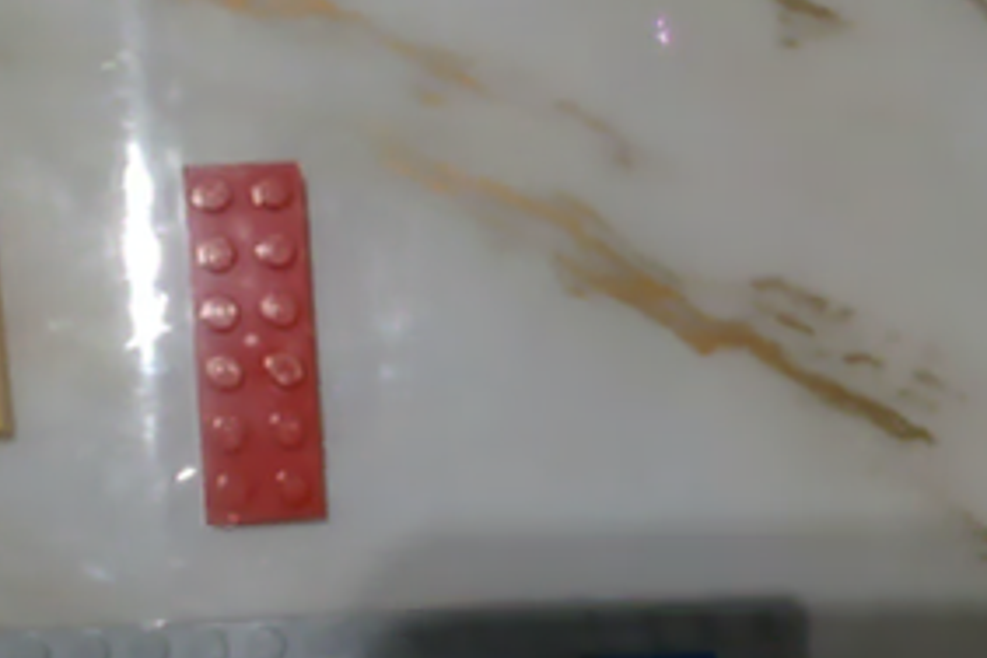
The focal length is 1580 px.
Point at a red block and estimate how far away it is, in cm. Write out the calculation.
Pixel: (253, 344)
Edge pixels: (244, 167), (267, 523)
Size in pixels = √((267 - 244)² + (523 - 167)²) = 357 px
Real size ≈ 4.8 cm
Distance from the camera = focal length · real size / size in pixels = 1580 · 4.8 / 357 = 21.2 cm
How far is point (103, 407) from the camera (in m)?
0.218
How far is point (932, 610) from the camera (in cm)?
22.5
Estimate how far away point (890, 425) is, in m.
0.225
